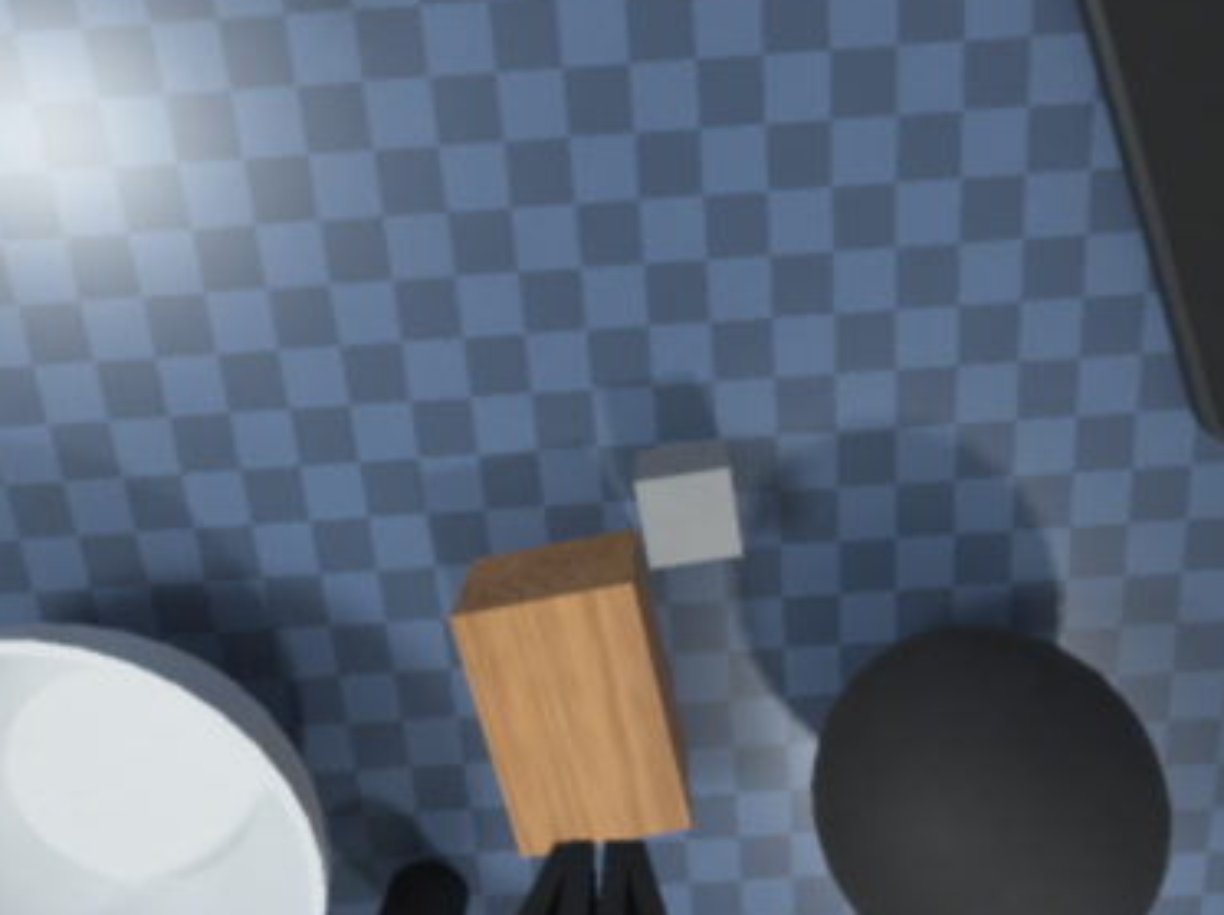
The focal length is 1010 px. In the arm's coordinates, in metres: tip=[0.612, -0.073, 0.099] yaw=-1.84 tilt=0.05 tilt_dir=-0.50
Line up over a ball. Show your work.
Ball: pixel (992, 808)
Where the gripper would land: (634, 486)
Gap right in the image ≈ 0.066 m
Gap up in the image ≈ -0.039 m
Image right, in the arm's axes = (cos(yaw), sin(yaw)) = (cos(-1.84), sin(-1.84)) = (-0.266, -0.964)
Image up, in the arm's axes = (-sin(yaw), cos(yaw)) = (0.964, -0.266)
Move = gap right · image right + gap up · image up = 0.066 · (-0.266, -0.964) + (-0.039) · (0.964, -0.266) = (-0.055, -0.053) m
Target = tip + move = (0.612, -0.073) + (-0.055, -0.053) = (0.557, -0.126) m
Length of the move = √((-0.055)² + (-0.053)²) = 0.076 m
Already lined up (within 0.02 m)? 0.076 ≥ 0.02, so no
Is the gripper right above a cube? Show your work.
Cube: pixel (687, 503)
Where the gripper would land: (634, 486)
Gap right in the image ≈ 0.012 m
Gap up in the image ≈ 0.003 m
Image right, in the arm's axes = (cos(yaw), sin(yaw)) = (cos(-1.84), sin(-1.84)) = (-0.266, -0.964)
Image up, in the arm's axes = (-sin(yaw), cos(yaw)) = (0.964, -0.266)
Move = gap right · image right + gap up · image up = 0.012 · (-0.266, -0.964) + 0.003 · (0.964, -0.266) = (0.000, -0.012) m
Target = tip + move = (0.612, -0.073) + (0.000, -0.012) = (0.612, -0.085) m
Length of the move = √(0.000² + (-0.012)²) = 0.012 m
Lined up (within 0.02 m)? 0.012 < 0.02, so yes
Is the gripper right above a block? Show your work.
Block: pixel (575, 693)
Where the gripper would land: (634, 486)
Gap right in the image ≈ -0.014 m
Gap up in the image ≈ -0.037 m
Image right, in the arm's axes = (cos(yaw), sin(yaw)) = (cos(-1.84), sin(-1.84)) = (-0.266, -0.964)
Image up, in the arm's axes = (-sin(yaw), cos(yaw)) = (0.964, -0.266)
Move = gap right · image right + gap up · image up = -0.014 · (-0.266, -0.964) + (-0.037) · (0.964, -0.266) = (-0.032, 0.023) m
Target = tip + move = (0.612, -0.073) + (-0.032, 0.023) = (0.580, -0.050) m
Length of the move = √((-0.032)² + 0.023²) = 0.039 m
Lined up (within 0.02 m)? 0.039 ≥ 0.02, so no
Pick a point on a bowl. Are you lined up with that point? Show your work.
Bowl: pixel (57, 854)
Where the gripper would land: (634, 486)
Gap right in the image ≈ -0.151 m
Gap up in the image ≈ -0.097 m
Image right, in the arm's axes = (cos(yaw), sin(yaw)) = (cos(-1.84), sin(-1.84)) = (-0.266, -0.964)
Image up, in the arm's axes = (-sin(yaw), cos(yaw)) = (0.964, -0.266)
Move = gap right · image right + gap up · image up = -0.151 · (-0.266, -0.964) + (-0.097) · (0.964, -0.266) = (-0.053, 0.171) m
Target = tip + move = (0.612, -0.073) + (-0.053, 0.171) = (0.559, 0.098) m
Length of the move = √((-0.053)² + 0.171²) = 0.179 m
Lined up (within 0.02 m)? 0.179 ≥ 0.02, so no
